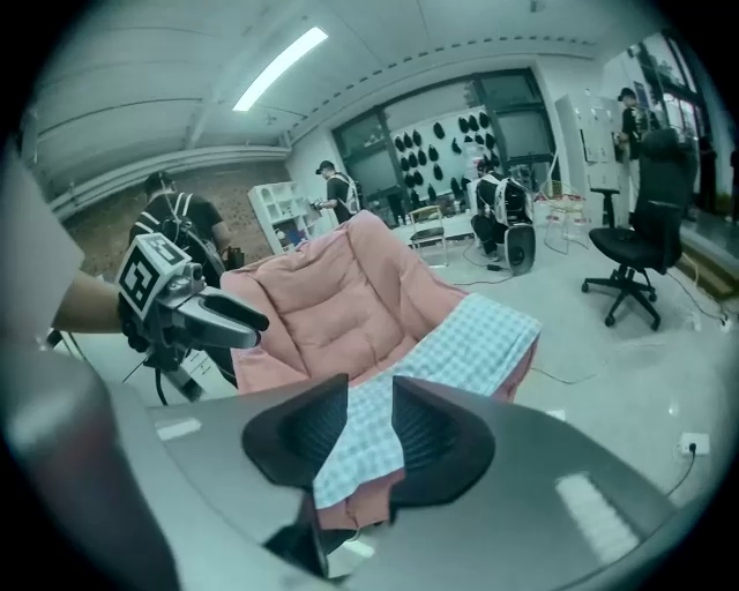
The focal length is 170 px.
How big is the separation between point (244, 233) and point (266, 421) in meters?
3.14

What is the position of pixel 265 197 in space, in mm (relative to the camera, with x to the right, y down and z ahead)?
(-1752, -1453, 2351)

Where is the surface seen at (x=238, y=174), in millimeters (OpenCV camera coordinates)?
(-2242, -1878, 2143)

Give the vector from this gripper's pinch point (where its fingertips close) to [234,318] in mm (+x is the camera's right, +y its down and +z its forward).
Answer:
(-200, -9, 111)

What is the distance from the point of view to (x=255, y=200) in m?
2.32

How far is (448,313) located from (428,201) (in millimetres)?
2968

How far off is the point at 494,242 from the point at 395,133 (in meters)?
2.47

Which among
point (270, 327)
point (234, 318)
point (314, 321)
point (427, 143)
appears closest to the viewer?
point (234, 318)

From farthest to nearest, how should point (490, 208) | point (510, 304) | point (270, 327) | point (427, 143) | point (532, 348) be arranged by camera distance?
1. point (427, 143)
2. point (490, 208)
3. point (510, 304)
4. point (270, 327)
5. point (532, 348)

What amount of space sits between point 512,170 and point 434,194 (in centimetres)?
134.3

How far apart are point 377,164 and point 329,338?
324.4cm

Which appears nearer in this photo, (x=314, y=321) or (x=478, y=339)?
(x=478, y=339)

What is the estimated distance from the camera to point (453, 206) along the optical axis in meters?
2.56

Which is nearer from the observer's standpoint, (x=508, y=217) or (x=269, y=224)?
(x=508, y=217)

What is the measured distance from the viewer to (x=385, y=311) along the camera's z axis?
0.62 m

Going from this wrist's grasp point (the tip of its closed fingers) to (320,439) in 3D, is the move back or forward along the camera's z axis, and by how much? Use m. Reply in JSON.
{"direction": "back", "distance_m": 0.029}

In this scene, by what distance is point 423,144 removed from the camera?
2.34 metres

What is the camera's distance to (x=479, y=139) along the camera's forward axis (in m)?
1.95

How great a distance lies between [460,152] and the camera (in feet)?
7.22

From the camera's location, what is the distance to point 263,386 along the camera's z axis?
34.5 centimetres

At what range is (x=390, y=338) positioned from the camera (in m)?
0.59

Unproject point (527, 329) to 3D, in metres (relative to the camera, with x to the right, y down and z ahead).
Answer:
(0.293, 0.079, 0.267)

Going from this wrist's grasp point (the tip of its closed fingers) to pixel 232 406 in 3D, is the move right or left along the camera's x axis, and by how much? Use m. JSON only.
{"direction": "left", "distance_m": 0.049}

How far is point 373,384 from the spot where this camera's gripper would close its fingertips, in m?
0.29

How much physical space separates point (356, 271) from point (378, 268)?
0.319 ft

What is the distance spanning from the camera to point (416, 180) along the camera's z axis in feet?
8.83
